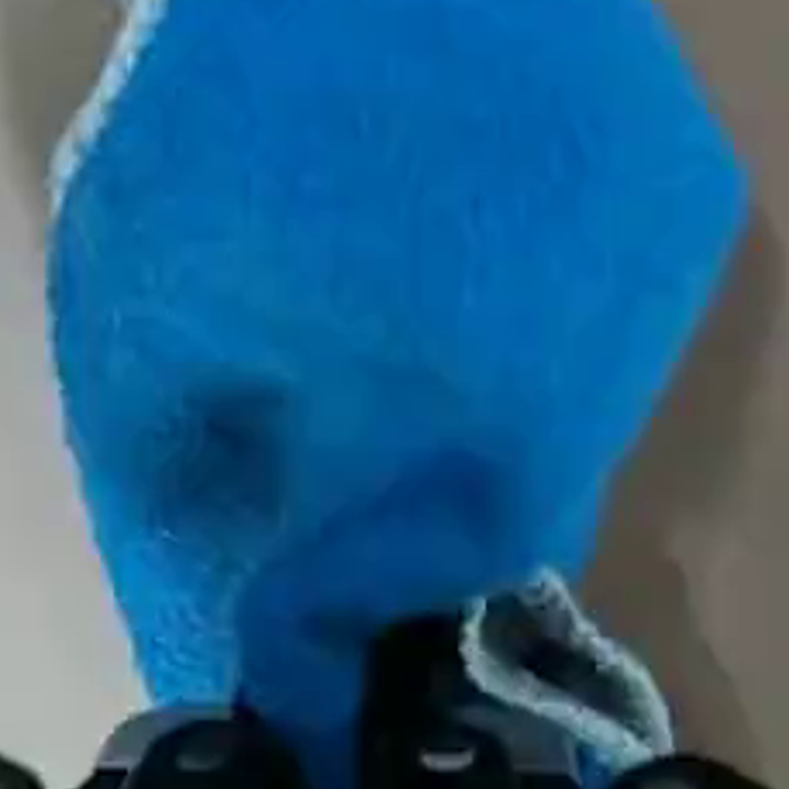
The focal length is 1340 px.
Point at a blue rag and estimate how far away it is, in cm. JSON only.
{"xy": [404, 187], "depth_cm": 13.8}
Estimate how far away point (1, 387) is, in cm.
16.5
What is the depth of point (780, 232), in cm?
14.9
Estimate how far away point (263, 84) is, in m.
0.14
